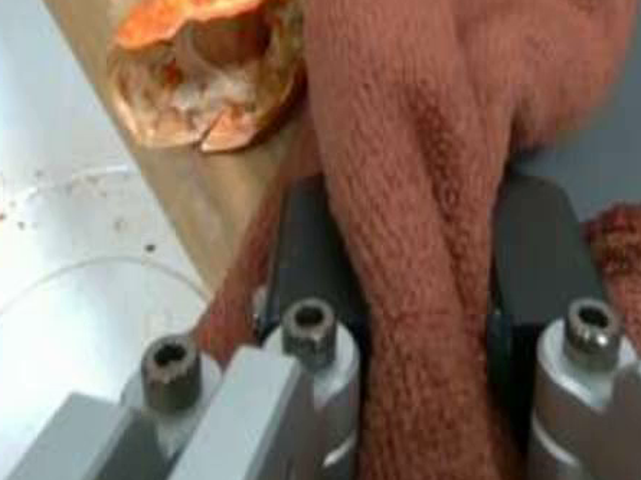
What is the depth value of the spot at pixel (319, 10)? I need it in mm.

110

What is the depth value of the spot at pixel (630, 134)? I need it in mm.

203

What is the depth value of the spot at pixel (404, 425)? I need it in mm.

92

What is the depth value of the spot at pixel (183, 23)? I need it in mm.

145

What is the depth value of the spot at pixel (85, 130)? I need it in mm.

315

